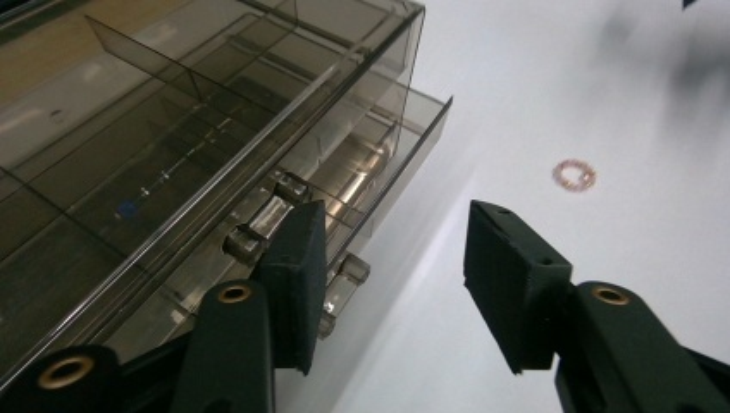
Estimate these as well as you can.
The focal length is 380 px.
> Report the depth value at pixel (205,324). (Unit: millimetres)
61 mm or so.
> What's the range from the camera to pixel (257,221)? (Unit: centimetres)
Roughly 12.2 cm from the viewpoint.
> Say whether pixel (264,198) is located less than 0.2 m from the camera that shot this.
Yes
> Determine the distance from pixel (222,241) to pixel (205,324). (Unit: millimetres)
Best guess: 58 mm.
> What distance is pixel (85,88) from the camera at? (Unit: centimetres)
That's 17.6 cm.
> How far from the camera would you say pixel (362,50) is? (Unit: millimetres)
About 147 mm.
